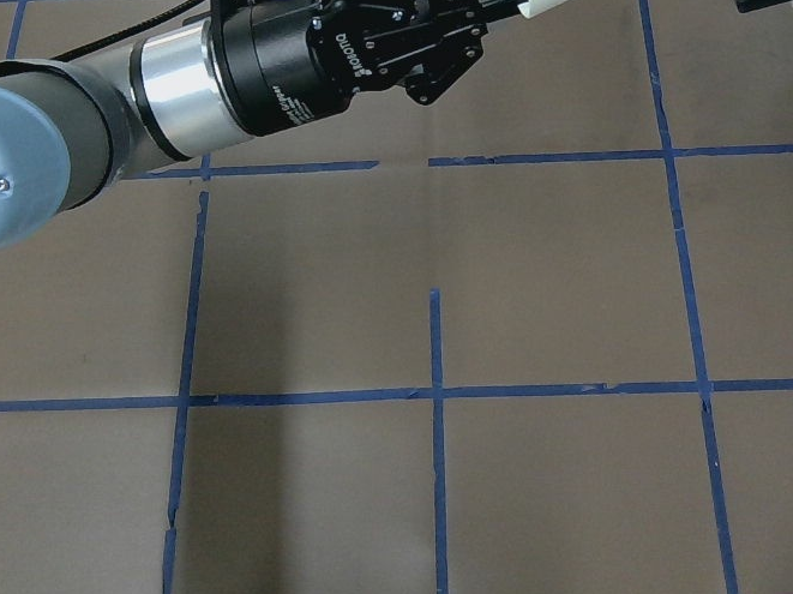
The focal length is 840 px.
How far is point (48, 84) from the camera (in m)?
0.425
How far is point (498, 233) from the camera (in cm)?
84.5
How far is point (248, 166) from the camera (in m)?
0.898
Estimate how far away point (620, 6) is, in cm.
94.8
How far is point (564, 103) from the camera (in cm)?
90.3
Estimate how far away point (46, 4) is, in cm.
99.4
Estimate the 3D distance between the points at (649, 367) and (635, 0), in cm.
41.5
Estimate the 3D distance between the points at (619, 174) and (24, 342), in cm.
62.1
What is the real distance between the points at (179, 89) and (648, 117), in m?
0.575
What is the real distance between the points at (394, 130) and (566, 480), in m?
0.390
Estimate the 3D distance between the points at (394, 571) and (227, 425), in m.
0.200
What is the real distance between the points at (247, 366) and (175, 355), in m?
0.073
